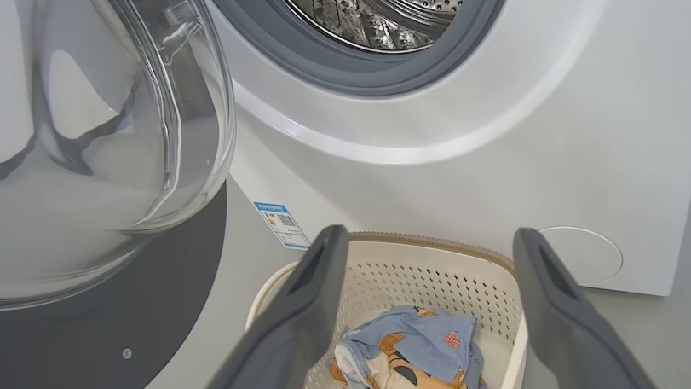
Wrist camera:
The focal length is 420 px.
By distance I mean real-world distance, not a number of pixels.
Measure the point at (x=440, y=186) to the point at (x=663, y=61), straight line. A rough figure will do.
=> 246 millimeters
Compare the point at (x=575, y=2) with the point at (x=386, y=185): which one is closer to the camera?
=> the point at (x=575, y=2)
Looking at this photo, what's the depth of the point at (x=624, y=115)? A rough figure will do.
=> 290 millimeters
In this image, which is closer: the point at (x=663, y=61) or the point at (x=440, y=186)?
=> the point at (x=663, y=61)
depth of the point at (x=238, y=217)
A rough figure will do.
=> 871 millimeters
Estimate the camera's range to the point at (x=456, y=86). A rough figure will do.
=> 371 millimeters
